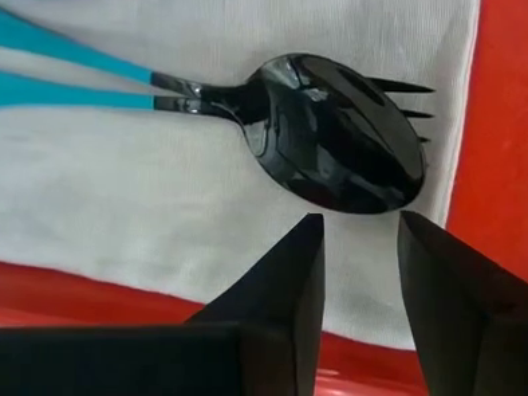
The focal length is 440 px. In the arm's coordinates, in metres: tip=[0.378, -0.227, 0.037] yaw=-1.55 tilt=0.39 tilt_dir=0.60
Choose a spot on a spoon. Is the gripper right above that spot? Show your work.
Spoon: pixel (337, 146)
Spot straight below the gripper: (366, 216)
Offset right in the image ≈ -0.009 m
Offset up in the image ≈ 0.020 m
Image right, in the arm's axes = (cos(yaw), sin(yaw)) = (cos(-1.55), sin(-1.55)) = (0.021, -1.000)
Image up, in the arm's axes = (-sin(yaw), cos(yaw)) = (1.000, 0.021)
Move = offset right × image right + offset up × image up = -0.009 × (0.021, -1.000) + 0.020 × (1.000, 0.021) = (0.020, 0.009) m
Goal = tip + move = (0.378, -0.227) + (0.020, 0.009) = (0.398, -0.218) m
Length of the move = √(0.020² + 0.009²) = 0.022 m
Lined up (within 0.02 m)? 0.022 ≥ 0.02, so no
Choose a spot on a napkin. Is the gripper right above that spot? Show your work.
Napkin: pixel (150, 196)
Spot straight below the gripper: (366, 216)
Offset right in the image ≈ -0.077 m
Offset up in the image ≈ 0.002 m
Image right, in the arm's axes = (cos(yaw), sin(yaw)) = (cos(-1.55), sin(-1.55)) = (0.021, -1.000)
Image up, in the arm's axes = (-sin(yaw), cos(yaw)) = (1.000, 0.021)
Move = offset right × image right + offset up × image up = -0.077 × (0.021, -1.000) + 0.002 × (1.000, 0.021) = (0.000, 0.077) m
Goal = tip + move = (0.378, -0.227) + (0.000, 0.077) = (0.378, -0.150) m
Length of the move = √(0.000² + 0.077²) = 0.077 m
Lined up (within 0.02 m)? 0.077 ≥ 0.02, so no
